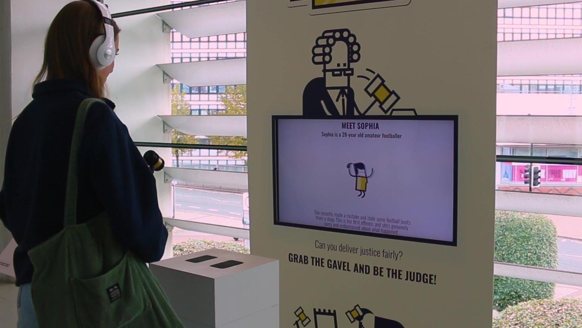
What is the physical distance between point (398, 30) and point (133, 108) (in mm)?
2878

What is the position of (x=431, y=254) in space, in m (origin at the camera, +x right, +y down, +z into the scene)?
(0.69, 0.44, 2.86)

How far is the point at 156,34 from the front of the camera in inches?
204

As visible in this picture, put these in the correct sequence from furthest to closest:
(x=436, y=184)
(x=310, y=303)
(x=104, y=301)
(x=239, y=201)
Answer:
(x=239, y=201) > (x=310, y=303) > (x=436, y=184) > (x=104, y=301)

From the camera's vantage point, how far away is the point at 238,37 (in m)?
4.66

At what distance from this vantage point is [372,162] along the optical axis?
2.98m

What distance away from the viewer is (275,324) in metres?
2.43

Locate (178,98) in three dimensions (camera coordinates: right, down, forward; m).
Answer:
(-1.00, -0.58, 5.17)

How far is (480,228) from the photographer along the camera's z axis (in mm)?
2702

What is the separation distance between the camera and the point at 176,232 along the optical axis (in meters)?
5.13

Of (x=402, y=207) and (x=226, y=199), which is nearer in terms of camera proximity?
(x=402, y=207)

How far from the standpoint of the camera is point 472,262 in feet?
8.97

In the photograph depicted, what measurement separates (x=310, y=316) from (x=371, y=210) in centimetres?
74

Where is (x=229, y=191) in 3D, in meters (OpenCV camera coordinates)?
(-0.50, 0.22, 4.64)

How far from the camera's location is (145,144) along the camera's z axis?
5067 mm

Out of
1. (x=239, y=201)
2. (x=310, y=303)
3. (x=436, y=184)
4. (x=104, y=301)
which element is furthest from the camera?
(x=239, y=201)

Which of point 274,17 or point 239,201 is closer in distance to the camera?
point 274,17

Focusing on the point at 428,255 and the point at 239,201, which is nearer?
the point at 428,255

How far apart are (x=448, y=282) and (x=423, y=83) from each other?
97 centimetres

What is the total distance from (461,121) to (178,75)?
294cm

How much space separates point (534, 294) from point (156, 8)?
3643mm

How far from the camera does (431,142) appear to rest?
2.79 m

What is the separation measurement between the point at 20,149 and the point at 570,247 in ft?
8.82
